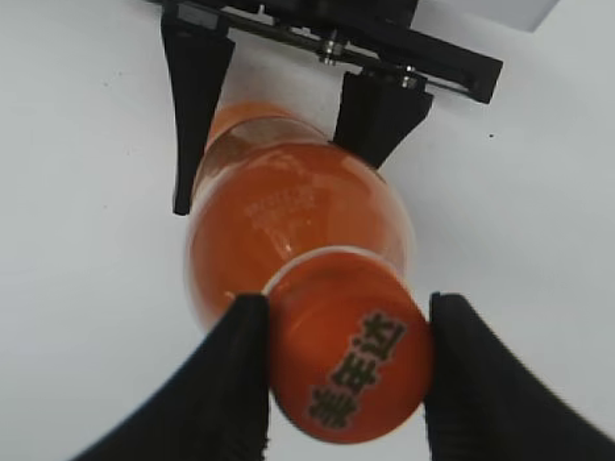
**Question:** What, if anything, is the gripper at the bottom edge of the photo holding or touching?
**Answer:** Its two dark fingers are on either side of the orange bottle cap and seem to be gripping it.

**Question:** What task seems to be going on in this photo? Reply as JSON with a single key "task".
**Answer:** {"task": "gripping or handling an orange bottle by its cap"}

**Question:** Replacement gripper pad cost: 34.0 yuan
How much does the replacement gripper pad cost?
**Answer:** The replacement gripper pad costs 34.0 yuan.

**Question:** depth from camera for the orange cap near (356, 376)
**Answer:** I'd say 10.4 centimeters.

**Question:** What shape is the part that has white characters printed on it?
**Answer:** It is round.

